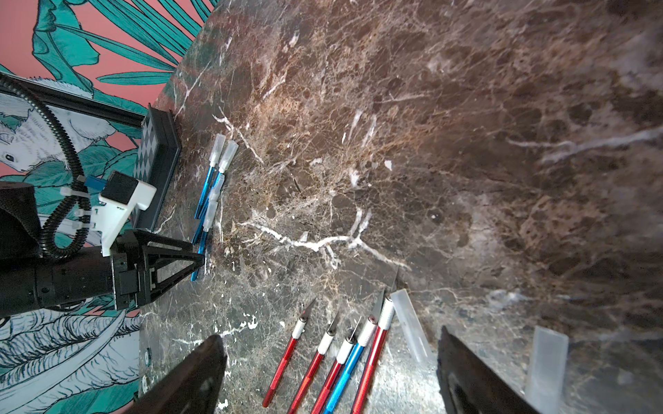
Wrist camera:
Operator: How far from the surface at (76, 378) is the surface at (211, 292)? Round it.
Robot: Around 0.54 m
Operator: Which is more close to camera, the surface at (211, 292) or the surface at (146, 173)?
Robot: The surface at (211, 292)
Operator: Compare the depth of the surface at (497, 353) and the surface at (130, 50); which is closer to the camera?
Robot: The surface at (497, 353)
Operator: Depth to the surface at (176, 152), please. Round it.
Robot: Around 0.46 m
Operator: Is the surface at (76, 378) further away from the camera than the surface at (585, 269)?
Robot: Yes
Operator: distance the surface at (585, 269) and the surface at (176, 152)
Round it.
Robot: Around 0.56 m
